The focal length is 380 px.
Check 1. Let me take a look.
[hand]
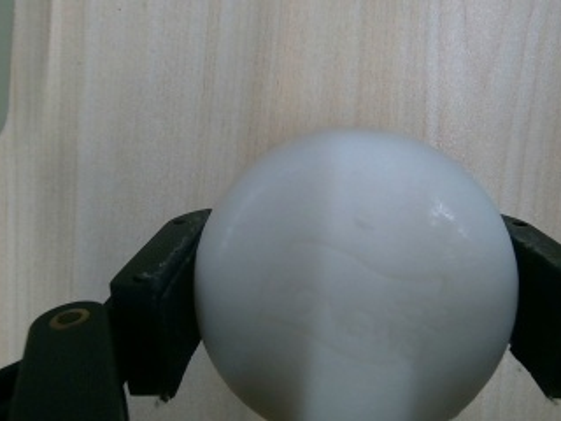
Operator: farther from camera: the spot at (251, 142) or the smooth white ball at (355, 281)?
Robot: the spot at (251, 142)
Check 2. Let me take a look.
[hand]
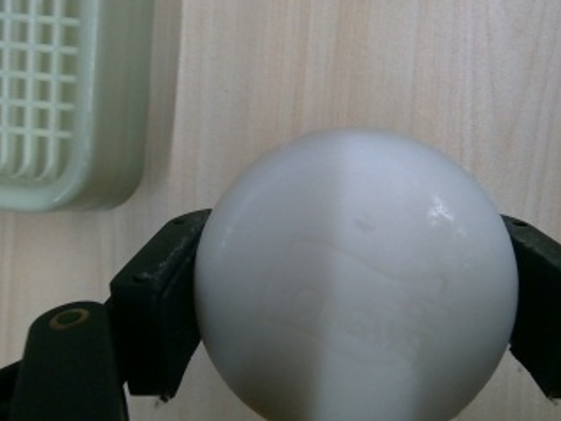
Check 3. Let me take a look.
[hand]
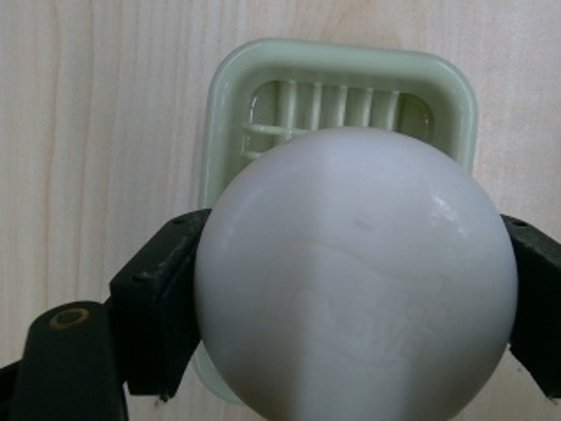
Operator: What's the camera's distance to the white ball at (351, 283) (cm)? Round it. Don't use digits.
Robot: seven centimetres
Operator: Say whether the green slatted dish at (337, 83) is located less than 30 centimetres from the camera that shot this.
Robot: yep
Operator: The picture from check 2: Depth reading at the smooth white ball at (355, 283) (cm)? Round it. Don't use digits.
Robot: seven centimetres
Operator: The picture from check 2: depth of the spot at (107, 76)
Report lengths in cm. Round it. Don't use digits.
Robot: thirteen centimetres
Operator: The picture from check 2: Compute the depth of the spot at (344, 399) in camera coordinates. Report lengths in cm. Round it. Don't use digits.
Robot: seven centimetres
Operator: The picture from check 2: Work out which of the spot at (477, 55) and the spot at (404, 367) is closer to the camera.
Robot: the spot at (404, 367)
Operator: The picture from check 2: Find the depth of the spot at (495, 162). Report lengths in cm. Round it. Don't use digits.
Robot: fourteen centimetres
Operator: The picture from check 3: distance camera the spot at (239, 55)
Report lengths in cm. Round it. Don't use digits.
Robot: twelve centimetres
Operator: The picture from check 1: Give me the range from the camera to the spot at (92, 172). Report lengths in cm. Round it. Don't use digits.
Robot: twelve centimetres
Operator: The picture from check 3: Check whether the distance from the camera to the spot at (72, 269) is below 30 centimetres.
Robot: yep
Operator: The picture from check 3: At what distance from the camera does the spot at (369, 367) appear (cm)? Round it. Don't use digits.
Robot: seven centimetres
